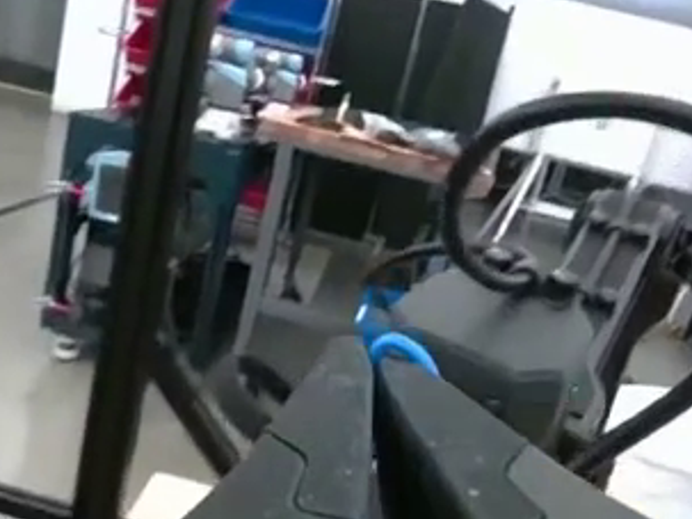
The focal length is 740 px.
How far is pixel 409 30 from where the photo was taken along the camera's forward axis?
4.142 m

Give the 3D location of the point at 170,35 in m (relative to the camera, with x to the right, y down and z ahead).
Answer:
(-0.122, -0.155, 0.502)

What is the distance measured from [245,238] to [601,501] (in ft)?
9.398

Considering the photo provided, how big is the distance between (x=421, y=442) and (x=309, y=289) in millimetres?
2990

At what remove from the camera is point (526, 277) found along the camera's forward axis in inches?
9.57

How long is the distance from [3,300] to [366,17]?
250.2cm

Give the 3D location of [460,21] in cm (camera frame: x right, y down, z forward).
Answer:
(59.6, -125.6, 392.1)

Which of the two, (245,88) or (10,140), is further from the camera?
(10,140)

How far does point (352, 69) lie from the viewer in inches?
165.69

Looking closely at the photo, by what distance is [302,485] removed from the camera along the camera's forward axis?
0.212 feet

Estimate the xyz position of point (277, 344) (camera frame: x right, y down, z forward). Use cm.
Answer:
(-27.9, 33.7, 295.2)

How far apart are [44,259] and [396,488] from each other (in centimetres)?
356.4

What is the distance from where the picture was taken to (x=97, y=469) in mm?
586

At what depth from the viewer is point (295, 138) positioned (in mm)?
2290

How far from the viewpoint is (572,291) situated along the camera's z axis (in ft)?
0.805

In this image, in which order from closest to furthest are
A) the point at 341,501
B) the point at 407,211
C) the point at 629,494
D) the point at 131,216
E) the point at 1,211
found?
1. the point at 341,501
2. the point at 131,216
3. the point at 629,494
4. the point at 407,211
5. the point at 1,211

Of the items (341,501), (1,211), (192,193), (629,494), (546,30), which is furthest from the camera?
(546,30)

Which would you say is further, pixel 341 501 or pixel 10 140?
pixel 10 140

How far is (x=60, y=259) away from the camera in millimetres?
2484

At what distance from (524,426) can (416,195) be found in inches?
122.46

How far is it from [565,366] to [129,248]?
1.310 feet

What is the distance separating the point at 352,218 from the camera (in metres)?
3.527

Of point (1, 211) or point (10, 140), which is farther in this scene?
point (10, 140)
